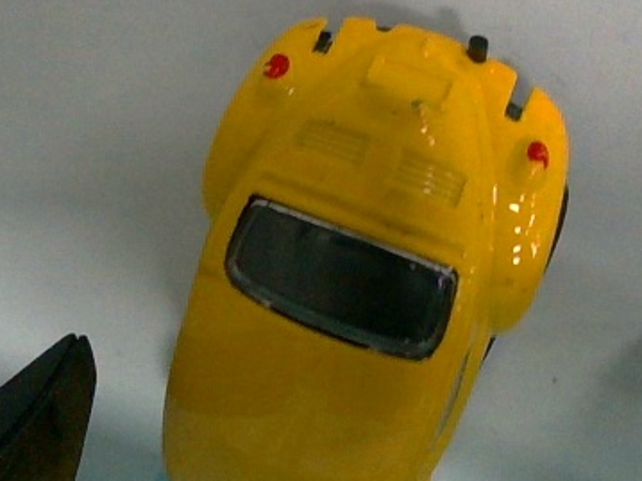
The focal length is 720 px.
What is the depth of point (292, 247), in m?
0.079
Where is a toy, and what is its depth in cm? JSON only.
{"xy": [362, 303], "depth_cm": 7.7}
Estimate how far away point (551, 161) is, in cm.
8.3
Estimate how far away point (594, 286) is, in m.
0.096
